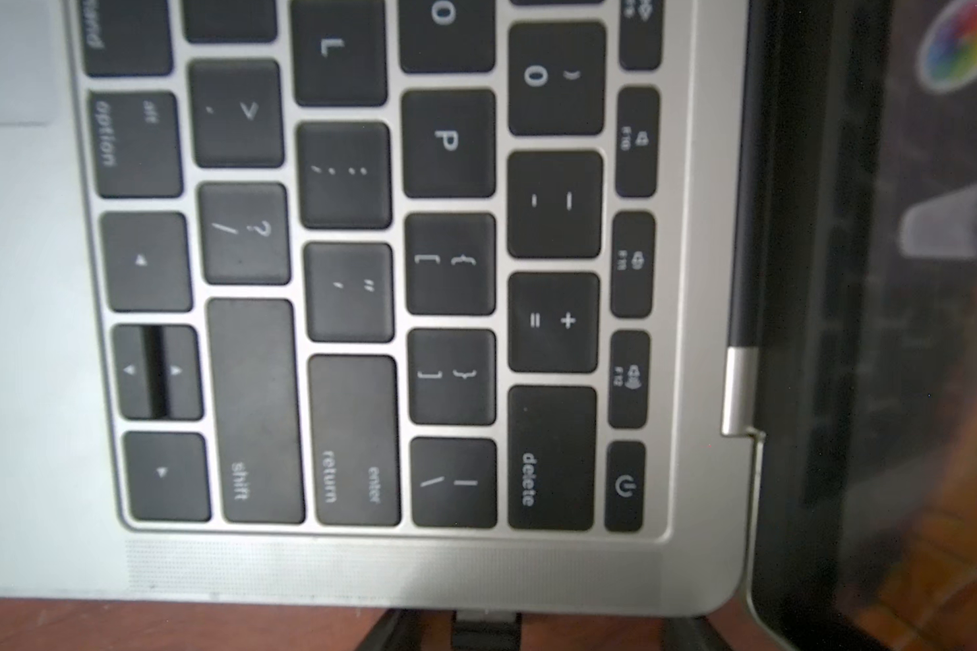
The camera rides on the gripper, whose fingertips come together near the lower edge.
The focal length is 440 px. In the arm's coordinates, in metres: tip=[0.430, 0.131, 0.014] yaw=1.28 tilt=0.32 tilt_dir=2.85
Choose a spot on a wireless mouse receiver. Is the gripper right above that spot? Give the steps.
Wireless mouse receiver: at (486, 631)
Spot straight below the gripper: (545, 627)
Offset right in the image ≈ -0.012 m
Offset up in the image ≈ 0.006 m
Image right, in the arm's axes = (cos(yaw), sin(yaw)) = (cos(1.28), sin(1.28)) = (0.287, 0.958)
Image up, in the arm's axes = (-sin(yaw), cos(yaw)) = (-0.958, 0.287)
Move = offset right × image right + offset up × image up = -0.012 × (0.287, 0.958) + 0.006 × (-0.958, 0.287) = (-0.009, -0.010) m
Goal = tip + move = (0.430, 0.131) + (-0.009, -0.010) = (0.421, 0.121) m
Distance to move = √((-0.009)² + (-0.010)²) = 0.013 m
Lined up (within 0.02 m)? 0.013 < 0.02, so yes
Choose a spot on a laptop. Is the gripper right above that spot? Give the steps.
Laptop: at (409, 566)
Spot straight below the gripper: (545, 627)
Offset right in the image ≈ -0.026 m
Offset up in the image ≈ 0.020 m
Image right, in the arm's axes = (cos(yaw), sin(yaw)) = (cos(1.28), sin(1.28)) = (0.287, 0.958)
Image up, in the arm's axes = (-sin(yaw), cos(yaw)) = (-0.958, 0.287)
Move = offset right × image right + offset up × image up = -0.026 × (0.287, 0.958) + 0.020 × (-0.958, 0.287) = (-0.027, -0.019) m
Goal = tip + move = (0.430, 0.131) + (-0.027, -0.019) = (0.403, 0.112) m
Distance to move = √((-0.027)² + (-0.019)²) = 0.033 m
Lined up (within 0.02 m)? 0.033 ≥ 0.02, so no
